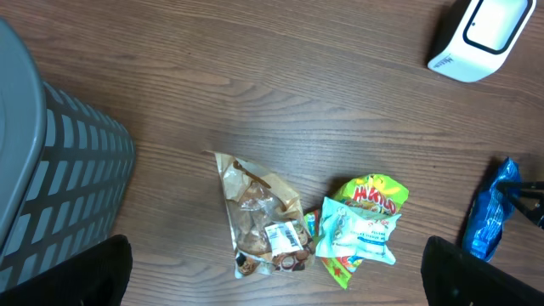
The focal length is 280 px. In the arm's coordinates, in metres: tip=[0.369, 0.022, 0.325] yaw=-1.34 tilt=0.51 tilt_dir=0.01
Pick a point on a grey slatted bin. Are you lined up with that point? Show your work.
Grey slatted bin: pixel (66, 147)
Going straight down, the gripper lands at: (247, 186)
Gap right in the picture ~ -0.136 m
Gap up in the picture ~ 0.041 m
Picture right, in the arm's axes = (cos(yaw), sin(yaw)) = (cos(-1.34), sin(-1.34)) = (0.229, -0.973)
Picture up, in the arm's axes = (-sin(yaw), cos(yaw)) = (0.973, 0.229)
Move = gap right * picture right + gap up * picture up = -0.136 * (0.229, -0.973) + 0.041 * (0.973, 0.229) = (0.009, 0.142) m
New position = tip + move = (0.369, 0.022) + (0.009, 0.142) = (0.378, 0.164) m
Distance to move = sqrt(0.009**2 + 0.142**2) = 0.142 m
Lined up (within 0.02 m)? 0.142 >= 0.02, so no
